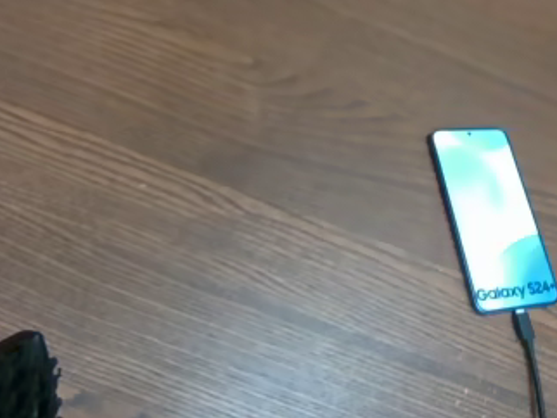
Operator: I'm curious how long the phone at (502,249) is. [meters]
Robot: Roughly 0.153 m.
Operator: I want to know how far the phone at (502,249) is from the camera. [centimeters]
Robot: Roughly 44.7 cm.
